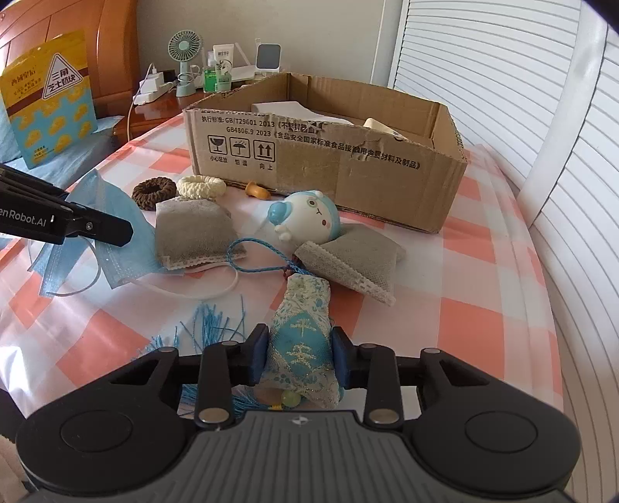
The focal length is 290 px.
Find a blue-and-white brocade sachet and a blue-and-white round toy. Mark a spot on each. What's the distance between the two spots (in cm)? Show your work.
Blue-and-white brocade sachet: at (302, 329), depth: about 12.3 cm
Blue-and-white round toy: at (310, 217), depth: about 18.6 cm
Gap across the image: about 5.9 cm
Depth gap = 18.6 - 12.3 = 6.3 cm
Distance = sqrt(gap across the image^2 + depth gap^2) = sqrt(5.9^2 + 6.3^2) = 8.6 cm
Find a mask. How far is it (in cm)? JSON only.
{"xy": [137, 250], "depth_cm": 17.8}
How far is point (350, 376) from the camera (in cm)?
8.9
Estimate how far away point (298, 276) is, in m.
0.17
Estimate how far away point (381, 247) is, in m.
0.18
